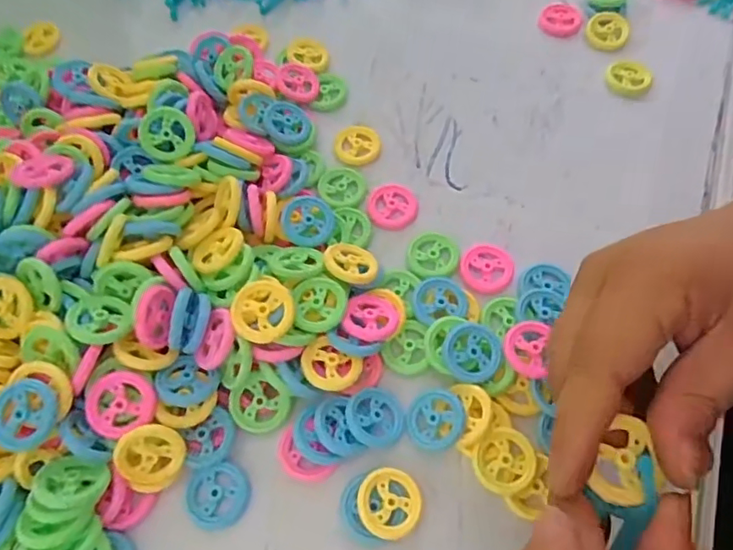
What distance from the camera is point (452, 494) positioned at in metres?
0.261

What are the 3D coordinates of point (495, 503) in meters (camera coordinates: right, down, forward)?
(0.060, 0.107, 0.259)

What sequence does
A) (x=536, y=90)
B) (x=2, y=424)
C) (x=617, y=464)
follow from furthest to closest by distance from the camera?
(x=536, y=90)
(x=2, y=424)
(x=617, y=464)

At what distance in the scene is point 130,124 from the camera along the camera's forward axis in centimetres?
32.0

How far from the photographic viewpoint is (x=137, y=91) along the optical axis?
33.6cm

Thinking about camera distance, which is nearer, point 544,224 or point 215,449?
point 215,449

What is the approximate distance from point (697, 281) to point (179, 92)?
0.944 ft

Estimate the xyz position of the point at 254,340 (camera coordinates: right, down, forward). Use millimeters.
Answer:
(-53, 30, 260)

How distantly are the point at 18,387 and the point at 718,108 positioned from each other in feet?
1.415

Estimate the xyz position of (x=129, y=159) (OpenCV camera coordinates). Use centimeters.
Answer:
(-13.6, -6.6, 31.8)

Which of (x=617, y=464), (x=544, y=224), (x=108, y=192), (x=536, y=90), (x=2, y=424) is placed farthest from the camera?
(x=536, y=90)

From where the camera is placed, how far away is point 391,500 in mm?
251

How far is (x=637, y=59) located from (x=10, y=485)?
44.2 centimetres

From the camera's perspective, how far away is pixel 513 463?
259 millimetres

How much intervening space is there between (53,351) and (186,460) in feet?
0.259

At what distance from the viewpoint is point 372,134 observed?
35.8cm

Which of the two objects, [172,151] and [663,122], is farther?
[663,122]

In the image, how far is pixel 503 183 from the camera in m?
0.344

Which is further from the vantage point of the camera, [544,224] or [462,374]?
[544,224]

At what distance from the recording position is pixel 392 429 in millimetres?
267

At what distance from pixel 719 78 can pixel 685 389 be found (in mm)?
282

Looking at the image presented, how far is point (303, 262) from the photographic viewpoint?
296 mm

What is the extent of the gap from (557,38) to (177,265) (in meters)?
0.309
